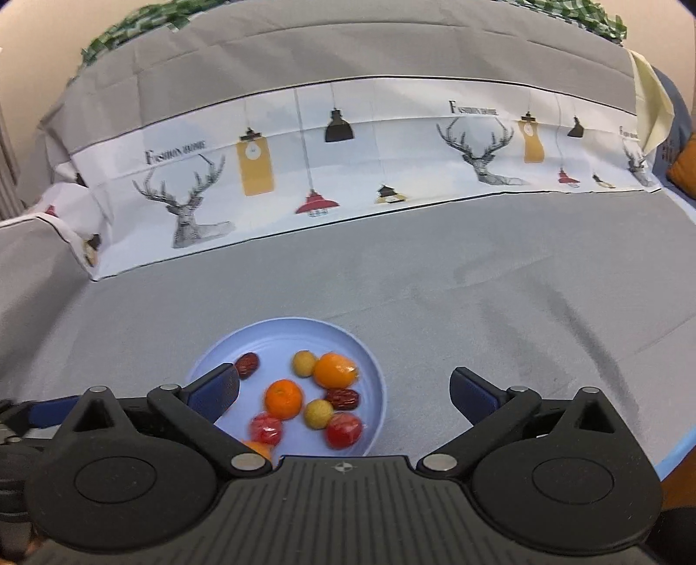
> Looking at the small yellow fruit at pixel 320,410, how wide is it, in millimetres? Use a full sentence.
A gripper closing on the small yellow fruit at pixel 320,410 needs an opening of about 24 mm.
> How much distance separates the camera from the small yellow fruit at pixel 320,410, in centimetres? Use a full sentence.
From the viewpoint of this photo, the small yellow fruit at pixel 320,410 is 28 cm away.
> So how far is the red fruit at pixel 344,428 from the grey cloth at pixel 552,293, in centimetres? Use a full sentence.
The vector from the red fruit at pixel 344,428 to the grey cloth at pixel 552,293 has a length of 32 cm.
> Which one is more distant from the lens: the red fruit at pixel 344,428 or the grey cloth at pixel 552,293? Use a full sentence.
When the red fruit at pixel 344,428 and the grey cloth at pixel 552,293 are compared by camera distance, the farther is the grey cloth.
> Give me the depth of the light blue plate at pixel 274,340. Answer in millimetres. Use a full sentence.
In this image, the depth of the light blue plate at pixel 274,340 is roughly 358 mm.
